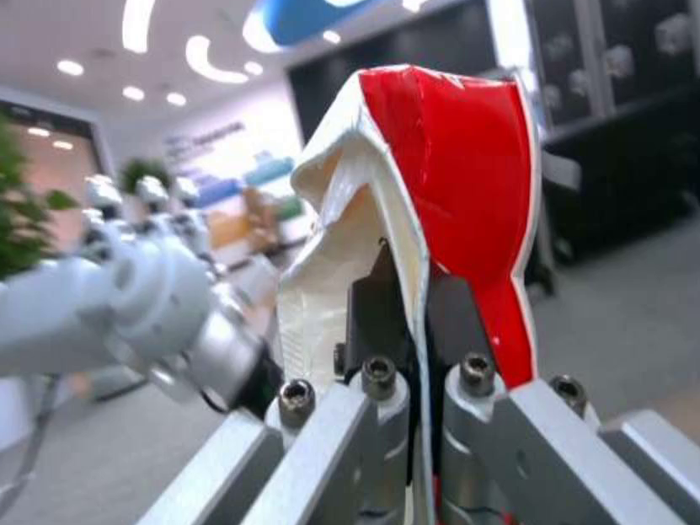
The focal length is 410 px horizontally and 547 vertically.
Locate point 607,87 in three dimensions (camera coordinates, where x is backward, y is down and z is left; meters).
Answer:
(-2.282, -0.752, -1.470)

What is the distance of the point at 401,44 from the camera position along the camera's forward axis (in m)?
5.85

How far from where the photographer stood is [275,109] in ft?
20.15

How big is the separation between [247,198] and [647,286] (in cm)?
529.4

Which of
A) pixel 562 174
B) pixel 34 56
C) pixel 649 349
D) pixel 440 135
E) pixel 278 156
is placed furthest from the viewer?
pixel 278 156

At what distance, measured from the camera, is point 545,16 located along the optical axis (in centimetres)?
270.0

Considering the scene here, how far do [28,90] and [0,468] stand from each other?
12.644 ft

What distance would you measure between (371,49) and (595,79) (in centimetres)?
395.0

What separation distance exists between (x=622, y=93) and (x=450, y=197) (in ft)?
8.59

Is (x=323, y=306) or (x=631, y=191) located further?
(x=631, y=191)

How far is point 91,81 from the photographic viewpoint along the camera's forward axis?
16.379ft

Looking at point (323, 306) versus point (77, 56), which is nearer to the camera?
point (323, 306)

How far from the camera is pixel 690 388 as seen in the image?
0.92 m

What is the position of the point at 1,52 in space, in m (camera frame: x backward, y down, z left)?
(-4.132, -1.541, 3.414)

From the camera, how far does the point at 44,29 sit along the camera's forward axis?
159.36 inches

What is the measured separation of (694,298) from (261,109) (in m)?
5.76

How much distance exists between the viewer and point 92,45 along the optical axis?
4.44 metres

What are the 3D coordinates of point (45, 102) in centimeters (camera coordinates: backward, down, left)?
(-495.3, -142.0, 360.5)

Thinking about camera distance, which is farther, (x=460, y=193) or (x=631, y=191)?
(x=631, y=191)

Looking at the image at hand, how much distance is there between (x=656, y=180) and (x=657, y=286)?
1.645 feet

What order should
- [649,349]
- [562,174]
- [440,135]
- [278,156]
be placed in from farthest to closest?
[278,156] → [562,174] → [649,349] → [440,135]

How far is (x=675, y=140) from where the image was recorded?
1659mm

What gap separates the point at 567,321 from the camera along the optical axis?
140.6cm
